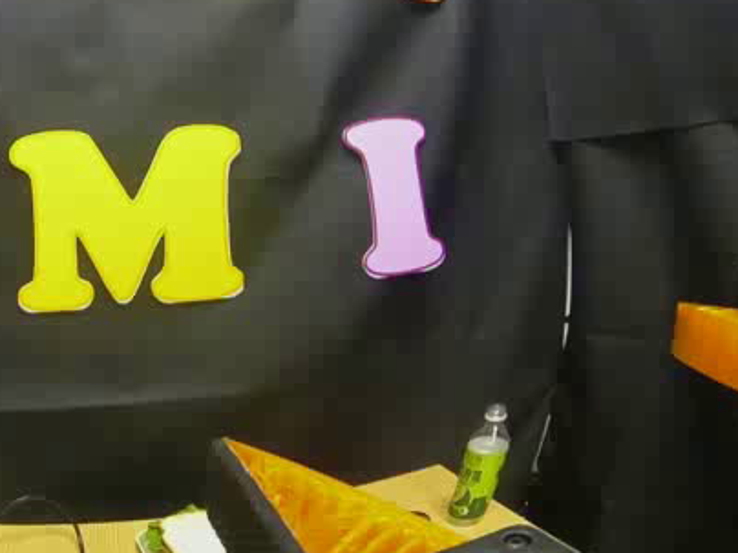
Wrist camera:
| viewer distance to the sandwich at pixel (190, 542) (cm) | 64.6 |
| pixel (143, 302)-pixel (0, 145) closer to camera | pixel (0, 145) |
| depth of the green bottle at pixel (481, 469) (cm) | 73.9 |
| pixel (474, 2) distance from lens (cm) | 102.6 |
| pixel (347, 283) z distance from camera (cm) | 93.7 |
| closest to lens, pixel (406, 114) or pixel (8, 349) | pixel (8, 349) |
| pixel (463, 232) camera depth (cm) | 103.9 |
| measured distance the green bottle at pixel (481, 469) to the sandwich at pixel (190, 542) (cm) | 37.9 |
